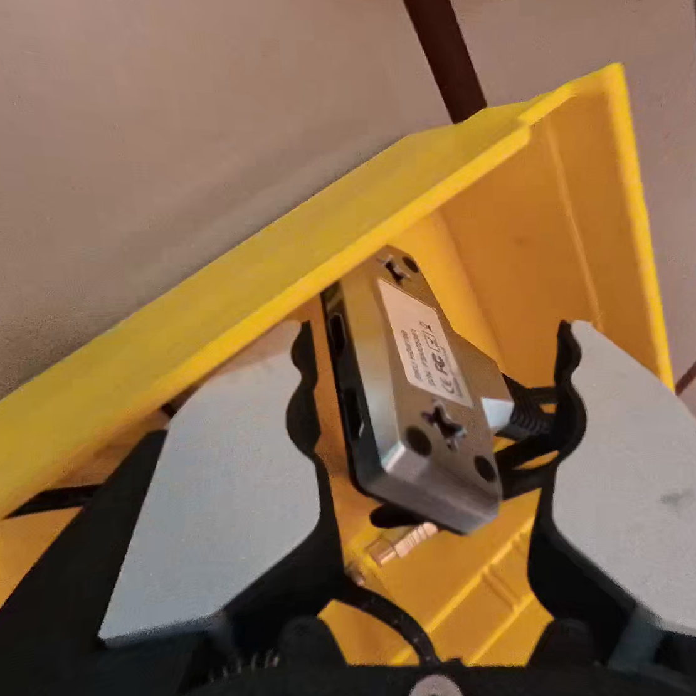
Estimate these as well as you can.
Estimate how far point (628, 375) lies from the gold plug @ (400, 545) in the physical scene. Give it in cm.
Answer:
Approx. 19.2 centimeters
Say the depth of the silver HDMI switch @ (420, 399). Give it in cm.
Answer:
Approx. 11.8 centimeters
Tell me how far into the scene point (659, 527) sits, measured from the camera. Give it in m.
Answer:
Approx. 0.065 meters
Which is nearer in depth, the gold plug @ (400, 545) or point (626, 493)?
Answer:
Point (626, 493)
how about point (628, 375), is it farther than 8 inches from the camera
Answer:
No
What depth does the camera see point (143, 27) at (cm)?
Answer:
Approx. 17.3 centimeters
